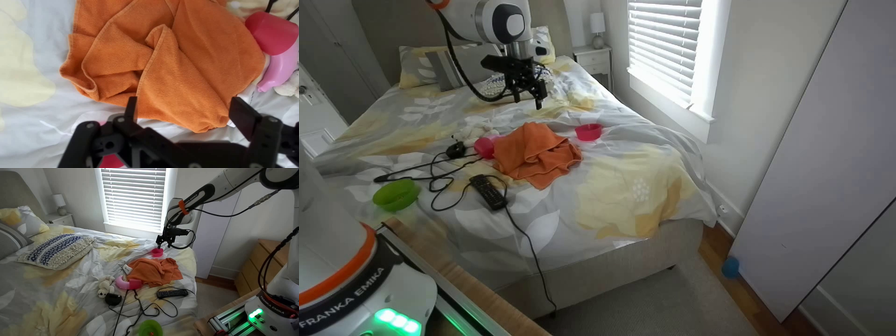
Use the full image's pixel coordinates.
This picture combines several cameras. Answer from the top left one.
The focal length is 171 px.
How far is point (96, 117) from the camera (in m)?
0.394
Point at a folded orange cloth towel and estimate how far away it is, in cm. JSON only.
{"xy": [163, 67], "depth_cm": 32.9}
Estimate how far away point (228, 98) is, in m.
0.325
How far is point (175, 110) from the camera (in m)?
0.351
